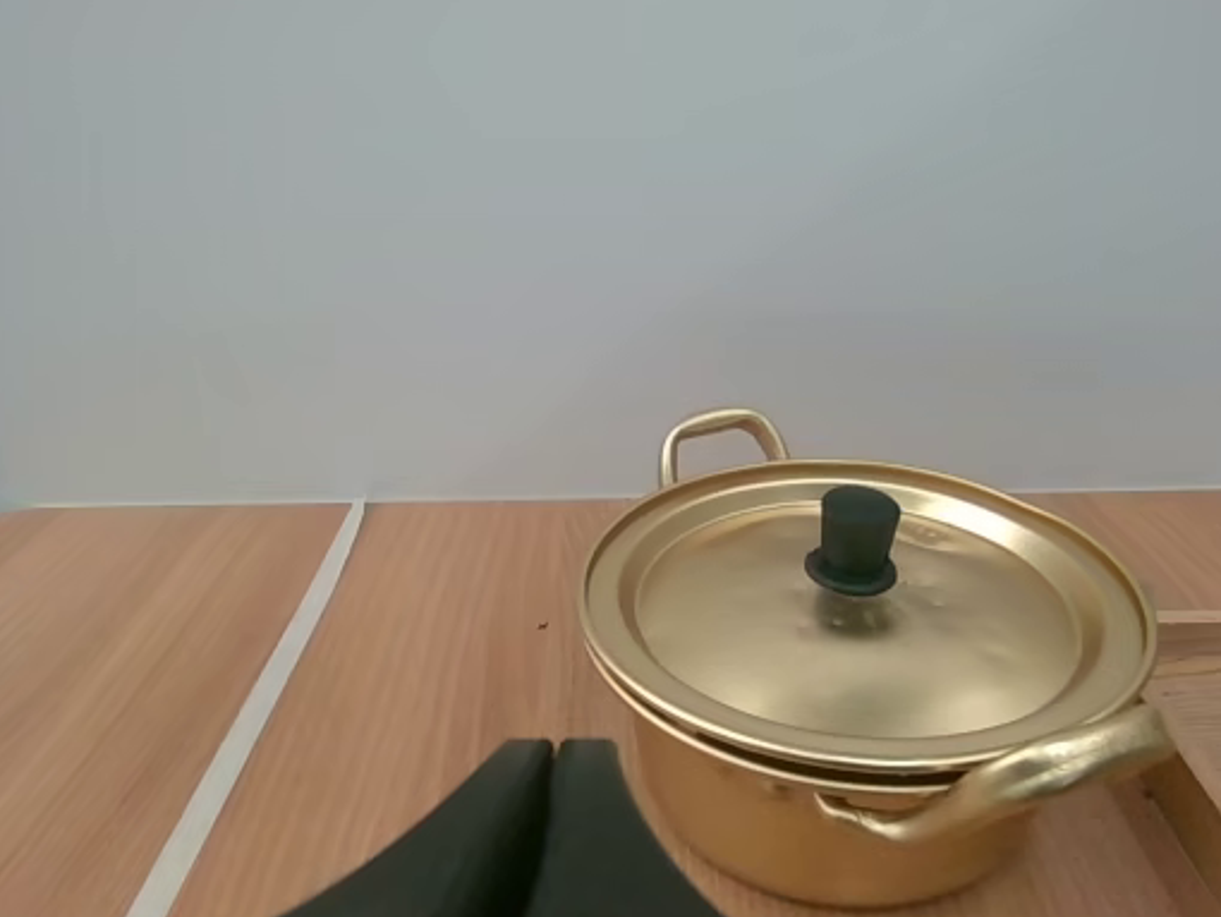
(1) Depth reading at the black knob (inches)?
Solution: approx. 10.6 inches
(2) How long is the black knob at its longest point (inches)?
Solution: approx. 1.3 inches
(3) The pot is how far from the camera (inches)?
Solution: approx. 9.0 inches
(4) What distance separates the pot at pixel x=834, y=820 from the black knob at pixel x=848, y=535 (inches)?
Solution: approx. 3.2 inches
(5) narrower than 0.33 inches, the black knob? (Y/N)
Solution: N
